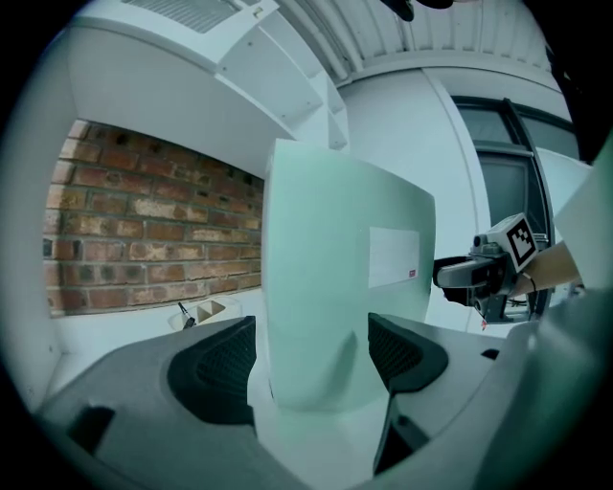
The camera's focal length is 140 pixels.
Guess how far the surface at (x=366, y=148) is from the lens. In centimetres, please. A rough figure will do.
It's 93 cm away.
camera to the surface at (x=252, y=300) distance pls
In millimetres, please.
481 mm or so.
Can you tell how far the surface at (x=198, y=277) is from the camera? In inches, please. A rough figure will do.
The surface at (x=198, y=277) sits about 15 in away.
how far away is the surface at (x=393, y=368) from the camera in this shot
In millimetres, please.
Roughly 50 mm.
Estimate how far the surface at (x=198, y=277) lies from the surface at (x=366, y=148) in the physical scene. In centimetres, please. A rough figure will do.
Around 125 cm, point to point.
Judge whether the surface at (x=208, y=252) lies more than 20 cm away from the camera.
yes
